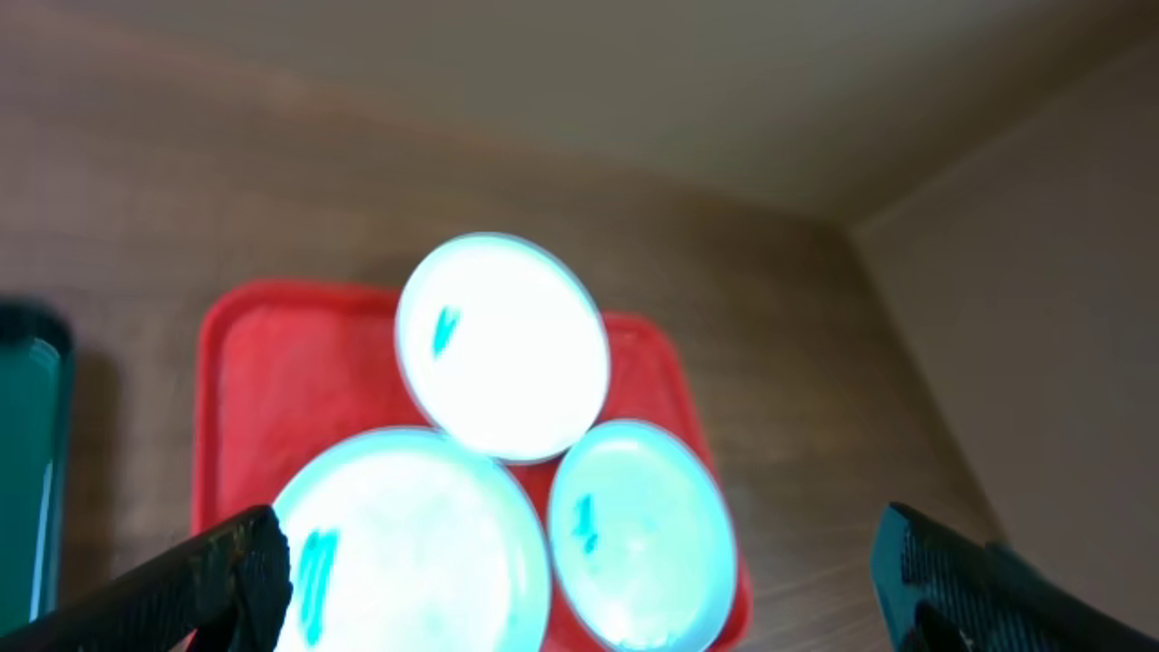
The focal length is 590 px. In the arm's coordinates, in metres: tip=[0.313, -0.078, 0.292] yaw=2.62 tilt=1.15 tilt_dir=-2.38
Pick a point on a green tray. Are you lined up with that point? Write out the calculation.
Green tray: at (33, 332)
Spot straight below the gripper: below the image
Offset right in the image ≈ -0.164 m
Offset up in the image ≈ 0.149 m
Image right, in the arm's axes = (cos(yaw), sin(yaw)) = (cos(2.62), sin(2.62)) = (-0.867, 0.498)
Image up, in the arm's axes = (-sin(yaw), cos(yaw)) = (-0.498, -0.867)
Move = offset right × image right + offset up × image up = -0.164 × (-0.867, 0.498) + 0.149 × (-0.498, -0.867) = (0.068, -0.211) m
Target = tip + move = (0.313, -0.078) + (0.068, -0.211) = (0.381, -0.289) m
Length of the move = √(0.068² + (-0.211)²) = 0.222 m
Lined up (within 0.02 m)? 0.222 ≥ 0.02, so no
